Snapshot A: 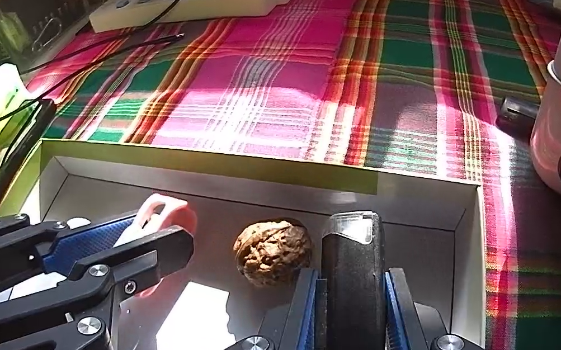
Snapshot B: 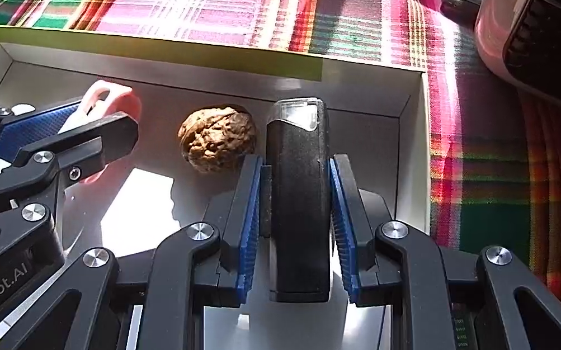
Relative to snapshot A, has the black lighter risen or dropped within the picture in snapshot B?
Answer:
Risen
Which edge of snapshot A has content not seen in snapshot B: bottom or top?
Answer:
Top
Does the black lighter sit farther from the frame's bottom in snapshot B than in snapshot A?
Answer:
Yes
